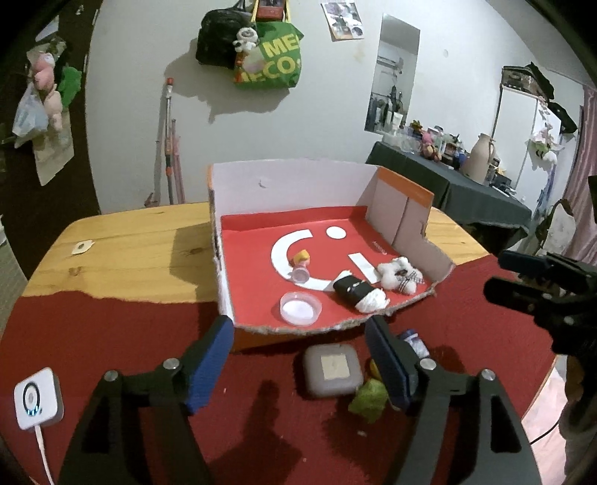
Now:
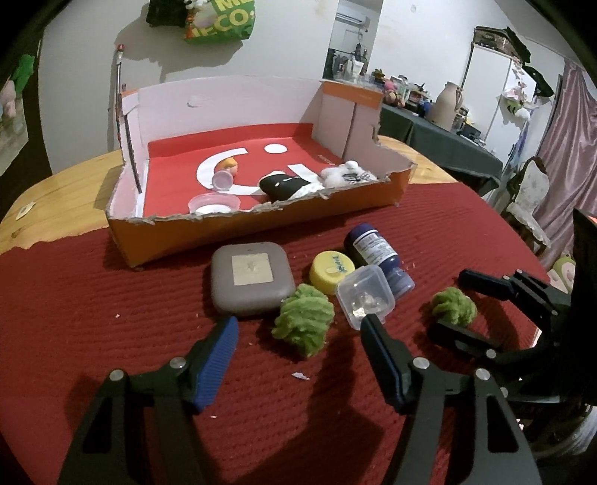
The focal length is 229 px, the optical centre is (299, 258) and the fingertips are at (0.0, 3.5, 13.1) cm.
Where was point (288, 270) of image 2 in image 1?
[359, 366]
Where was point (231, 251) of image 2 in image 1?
[320, 352]
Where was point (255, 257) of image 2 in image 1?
[336, 358]
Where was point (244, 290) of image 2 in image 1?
[331, 383]
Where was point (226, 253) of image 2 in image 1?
[316, 353]
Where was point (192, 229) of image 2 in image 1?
[294, 337]
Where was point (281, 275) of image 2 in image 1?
[354, 371]
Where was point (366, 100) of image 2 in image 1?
[418, 197]
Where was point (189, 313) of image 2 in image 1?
[286, 393]
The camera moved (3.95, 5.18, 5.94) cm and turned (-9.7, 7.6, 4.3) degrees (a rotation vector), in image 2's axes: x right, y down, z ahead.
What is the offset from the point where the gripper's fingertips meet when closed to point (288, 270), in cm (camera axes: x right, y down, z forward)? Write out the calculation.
In image 1: (359, 366)
Lens distortion: too large to triangulate
Estimated depth ≈ 13.7 cm
Right of the camera = (x - centre x) · depth / focal length = (288 - 299) · 13.7 / 229 = -0.7 cm
Down from the camera = (y - centre y) · depth / focal length = (270 - 258) · 13.7 / 229 = 0.7 cm
Offset = (right, down, depth) - fingertips = (-0.7, 0.7, 13.7) - (0.0, 3.5, 13.1) = (-0.7, -2.8, 0.6) cm
Would closing now pinch that exact spot? no
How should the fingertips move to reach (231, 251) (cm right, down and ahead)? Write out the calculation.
In image 1: (320, 352)
Lens distortion: small
Corrected for the turn = (320, 352) rotated by (9.7, -7.6, -4.3) degrees = (294, 308)
Disparity in x = 294 - 231 = 63 px
Pixels from centre = 294 - 299 = -5 px
Depth = (focal length · move right - pixels from centre · move ahead) / disparity = (229 · 3.95 - (-5) · 5.94) / 63 = (904.55 - (-29.7)) / 63 = 934.25 / 63 = 14.8 cm
Right of the camera = (x - centre x) · depth / focal length = (231 - 299) · 14.8 / 229 = -4.4 cm
Down from the camera = (y - centre y) · depth / focal length = (251 - 258) · 14.8 / 229 = -0.5 cm
Offset = (right, down, depth) - fingertips = (-4.4, -0.5, 14.8) - (0.0, 3.5, 13.1) = (-4.4, -4.0, 1.7) cm
Would closing now pinch that exact spot? no
